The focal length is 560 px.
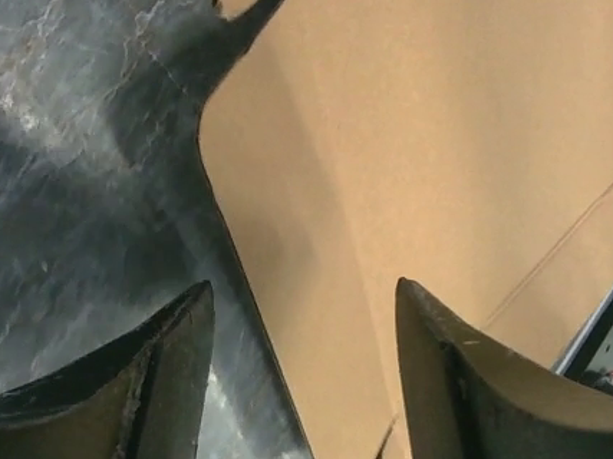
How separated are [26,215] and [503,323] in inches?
9.37

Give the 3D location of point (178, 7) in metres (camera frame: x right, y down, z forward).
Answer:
(-0.030, -0.053, 0.133)

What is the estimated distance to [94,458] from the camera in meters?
0.069

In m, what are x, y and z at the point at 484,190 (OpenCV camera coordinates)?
(0.078, -0.017, 0.245)

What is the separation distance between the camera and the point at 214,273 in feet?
0.527

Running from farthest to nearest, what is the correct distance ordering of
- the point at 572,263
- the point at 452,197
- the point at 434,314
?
1. the point at 572,263
2. the point at 452,197
3. the point at 434,314

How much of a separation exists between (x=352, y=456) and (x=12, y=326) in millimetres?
133

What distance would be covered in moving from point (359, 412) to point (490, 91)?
137 millimetres

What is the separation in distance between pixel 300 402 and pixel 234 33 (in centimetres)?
10.8

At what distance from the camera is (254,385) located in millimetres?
183

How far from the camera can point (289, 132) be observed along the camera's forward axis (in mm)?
152

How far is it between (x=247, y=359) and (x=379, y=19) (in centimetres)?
11.4

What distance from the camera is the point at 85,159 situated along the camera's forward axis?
12.8 cm

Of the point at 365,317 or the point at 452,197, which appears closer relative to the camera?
the point at 365,317

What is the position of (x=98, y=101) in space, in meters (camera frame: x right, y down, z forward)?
(-0.047, -0.029, 0.126)

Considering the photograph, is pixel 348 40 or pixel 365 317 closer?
pixel 348 40

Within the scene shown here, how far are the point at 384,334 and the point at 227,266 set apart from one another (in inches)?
3.28

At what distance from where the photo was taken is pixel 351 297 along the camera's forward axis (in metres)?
0.196

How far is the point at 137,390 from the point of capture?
8.6 cm

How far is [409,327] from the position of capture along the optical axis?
5.09 inches

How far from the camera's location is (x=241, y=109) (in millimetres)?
130

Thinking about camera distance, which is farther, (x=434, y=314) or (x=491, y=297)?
(x=491, y=297)

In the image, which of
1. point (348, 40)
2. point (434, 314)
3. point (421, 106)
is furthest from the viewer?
point (421, 106)
